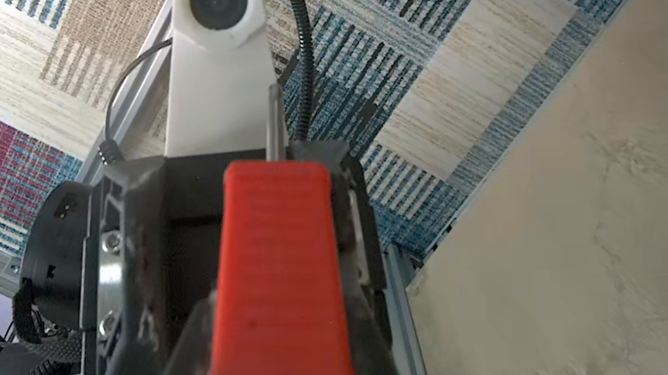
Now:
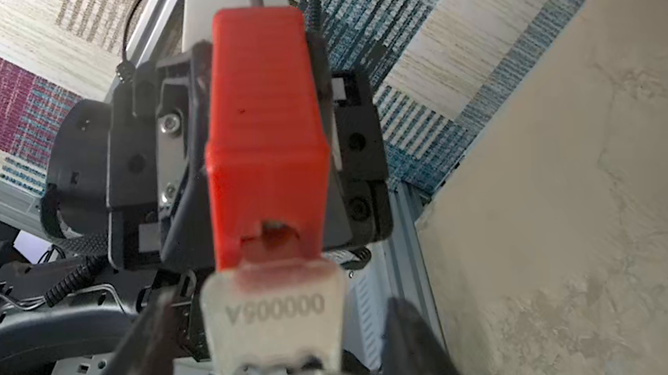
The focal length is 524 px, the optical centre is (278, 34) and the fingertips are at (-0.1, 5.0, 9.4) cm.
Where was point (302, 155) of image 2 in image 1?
out of view
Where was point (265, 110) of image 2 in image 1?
[280, 324]
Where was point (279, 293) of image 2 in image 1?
out of view
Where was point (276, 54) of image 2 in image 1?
[296, 235]
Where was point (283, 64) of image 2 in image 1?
[304, 251]
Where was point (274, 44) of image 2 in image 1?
[293, 220]
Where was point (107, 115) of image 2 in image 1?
[85, 203]
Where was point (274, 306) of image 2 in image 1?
out of view
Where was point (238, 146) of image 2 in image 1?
out of view
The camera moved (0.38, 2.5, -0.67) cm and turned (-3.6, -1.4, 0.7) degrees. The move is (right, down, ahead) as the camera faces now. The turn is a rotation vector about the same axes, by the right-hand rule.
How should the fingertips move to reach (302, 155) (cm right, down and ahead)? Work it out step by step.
Match in image 1: out of view, so can't triangulate
Depth: about 8.6 cm
Right of the camera = (x - centre x) * depth / focal length = (302 - 278) * 8.6 / 524 = 0.4 cm
Down from the camera = (y - centre y) * depth / focal length = (155 - 34) * 8.6 / 524 = 2.0 cm
From the fingertips = (right, down, depth) - fingertips = (0.4, 2.0, 8.6) - (-0.1, 5.0, 9.4) = (0.5, -3.0, -0.8) cm
Between the fingers? no
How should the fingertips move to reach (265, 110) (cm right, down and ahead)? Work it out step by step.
Match in image 1: (280, 324)
Lens distortion: small
With the camera's turn undone = (280, 324) rotated by (3.6, 1.4, -0.7) degrees = (296, 282)
Disparity in y = 282 - 110 = 172 px
Pixels from centre = 282 - 34 = 248 px
Depth = (focal length * move down - pixels from centre * move ahead) / disparity = (524 * 2.5 - 248 * (-0.67)) / 172 = (1310 - (-166.16)) / 172 = 1476.16 / 172 = 8.6 cm
Right of the camera = (x - centre x) * depth / focal length = (265 - 278) * 8.6 / 524 = -0.2 cm
Down from the camera = (y - centre y) * depth / focal length = (110 - 34) * 8.6 / 524 = 1.2 cm
From the fingertips = (right, down, depth) - fingertips = (-0.2, 1.2, 8.6) - (-0.1, 5.0, 9.4) = (-0.1, -3.8, -0.8) cm
Between the fingers? no
